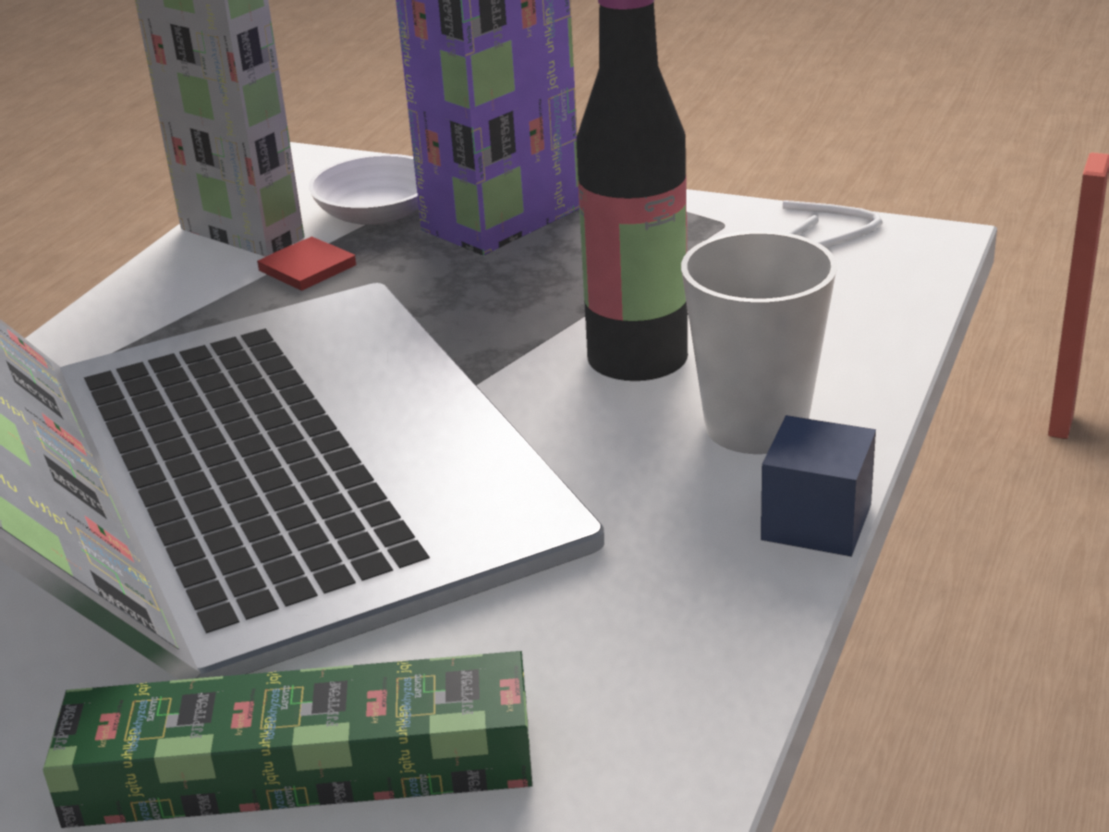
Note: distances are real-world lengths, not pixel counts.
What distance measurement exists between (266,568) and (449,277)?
0.33 meters

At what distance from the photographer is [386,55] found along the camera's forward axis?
415.0 cm

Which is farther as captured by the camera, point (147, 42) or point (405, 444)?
point (147, 42)

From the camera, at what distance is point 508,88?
40.08 inches

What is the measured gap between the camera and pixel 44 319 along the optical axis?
3001mm

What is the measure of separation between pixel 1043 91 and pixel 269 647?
10.975 ft

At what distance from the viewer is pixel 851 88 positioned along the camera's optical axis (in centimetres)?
377.0

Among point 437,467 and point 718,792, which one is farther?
point 437,467

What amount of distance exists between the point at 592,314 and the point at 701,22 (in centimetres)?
349.2

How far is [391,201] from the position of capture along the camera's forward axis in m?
1.13

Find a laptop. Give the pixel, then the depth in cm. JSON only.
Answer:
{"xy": [270, 484], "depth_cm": 81.8}

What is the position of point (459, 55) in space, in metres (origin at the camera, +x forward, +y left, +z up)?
(0.984, 0.059, 0.225)

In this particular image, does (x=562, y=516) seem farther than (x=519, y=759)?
Yes

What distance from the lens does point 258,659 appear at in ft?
2.33

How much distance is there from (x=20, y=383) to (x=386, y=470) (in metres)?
0.20

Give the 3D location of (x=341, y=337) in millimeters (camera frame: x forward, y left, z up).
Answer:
(948, 128, 47)

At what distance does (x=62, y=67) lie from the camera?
4.21 m

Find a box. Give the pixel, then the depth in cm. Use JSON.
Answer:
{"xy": [289, 740], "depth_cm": 62.8}

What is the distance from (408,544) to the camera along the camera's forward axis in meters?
0.77
